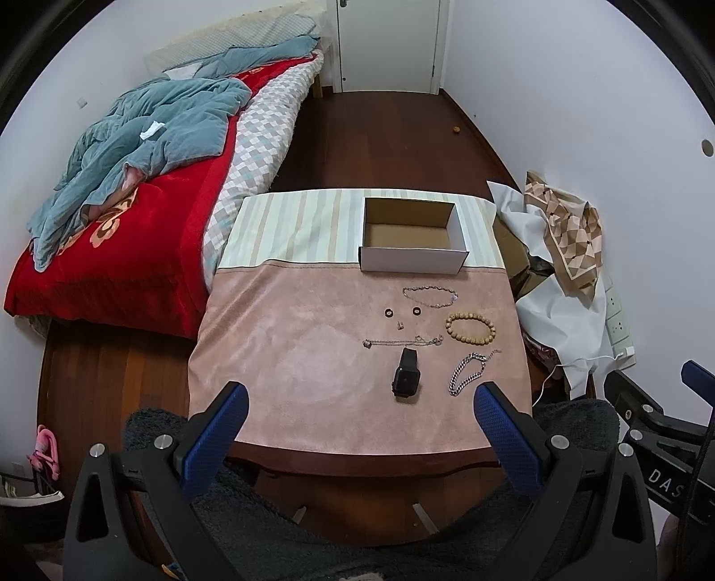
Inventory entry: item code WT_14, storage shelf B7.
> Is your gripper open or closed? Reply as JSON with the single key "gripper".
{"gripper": "open"}
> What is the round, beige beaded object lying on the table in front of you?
It is a beaded bracelet.
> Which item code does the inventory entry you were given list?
The item code listed is WT_14.
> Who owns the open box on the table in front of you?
Can't tell from the photo.
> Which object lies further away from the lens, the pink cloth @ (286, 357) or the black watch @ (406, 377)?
The pink cloth
